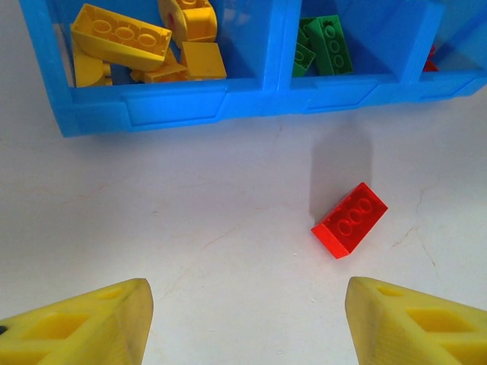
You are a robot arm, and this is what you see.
Q: If the yellow-orange lego at <112, 37> were pushed directly away from the green brick at <325, 32>, would it move to the left or right in the image?
(A) right (B) left
A: (B) left
Q: Sideways bump of the green brick at <325, 32> with the gripper: leading edge is left or right, camera view?
(A) right (B) left
A: (A) right
Q: If this photo were printed on thin paper, held up to a light and viewed from the back, on which side would the yellow-orange lego at <112, 37> be: right or left?
(A) left (B) right
A: (B) right
